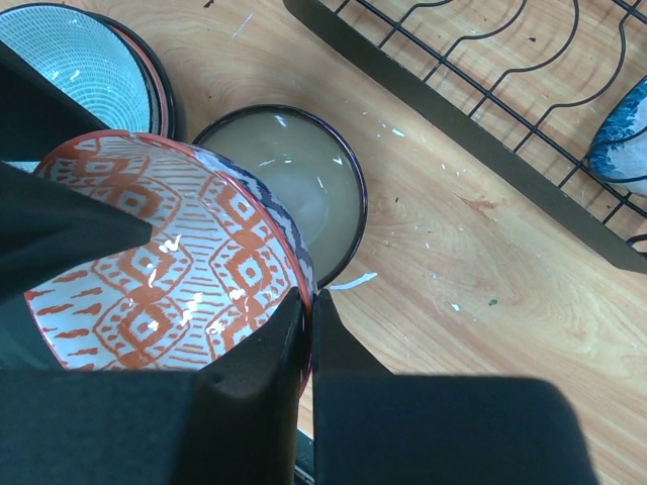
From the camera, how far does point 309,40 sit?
297 mm

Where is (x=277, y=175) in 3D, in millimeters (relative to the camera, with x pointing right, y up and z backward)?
(-31, 45, -291)

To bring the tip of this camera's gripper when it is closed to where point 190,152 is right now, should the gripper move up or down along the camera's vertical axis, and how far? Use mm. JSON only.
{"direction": "up", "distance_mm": 46}

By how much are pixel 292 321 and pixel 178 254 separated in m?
0.098

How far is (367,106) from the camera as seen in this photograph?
29.6 centimetres

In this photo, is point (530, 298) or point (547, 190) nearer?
point (547, 190)

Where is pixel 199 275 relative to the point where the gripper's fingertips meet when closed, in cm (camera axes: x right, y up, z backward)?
(-5.0, 0.4, -4.4)

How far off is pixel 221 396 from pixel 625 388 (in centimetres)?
33.8

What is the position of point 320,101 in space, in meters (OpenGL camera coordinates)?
(-0.002, 0.097, -0.299)

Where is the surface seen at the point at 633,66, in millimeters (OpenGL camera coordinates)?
(202, 115, -278)

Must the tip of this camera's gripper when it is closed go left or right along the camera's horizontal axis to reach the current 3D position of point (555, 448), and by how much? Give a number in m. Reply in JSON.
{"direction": "right", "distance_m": 0.021}

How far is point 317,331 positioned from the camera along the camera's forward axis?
10.2 cm

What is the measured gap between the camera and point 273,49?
0.300 meters

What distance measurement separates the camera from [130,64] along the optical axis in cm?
22.5

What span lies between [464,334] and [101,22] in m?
0.287

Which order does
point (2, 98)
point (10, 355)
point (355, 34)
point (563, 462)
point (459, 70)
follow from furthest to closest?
point (10, 355) → point (459, 70) → point (355, 34) → point (2, 98) → point (563, 462)

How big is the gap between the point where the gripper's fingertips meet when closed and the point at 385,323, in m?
0.165

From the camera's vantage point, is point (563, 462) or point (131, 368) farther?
point (131, 368)

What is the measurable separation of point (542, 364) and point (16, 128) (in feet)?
1.050

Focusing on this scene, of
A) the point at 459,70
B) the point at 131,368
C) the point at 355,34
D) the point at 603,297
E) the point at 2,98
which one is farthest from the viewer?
the point at 603,297

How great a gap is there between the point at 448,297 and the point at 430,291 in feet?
0.043

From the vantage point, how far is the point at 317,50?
0.297 meters

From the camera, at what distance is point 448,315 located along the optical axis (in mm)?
298

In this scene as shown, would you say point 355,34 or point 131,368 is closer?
point 131,368

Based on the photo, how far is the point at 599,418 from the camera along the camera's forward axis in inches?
11.51

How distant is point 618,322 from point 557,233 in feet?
0.238

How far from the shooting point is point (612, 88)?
0.280 metres
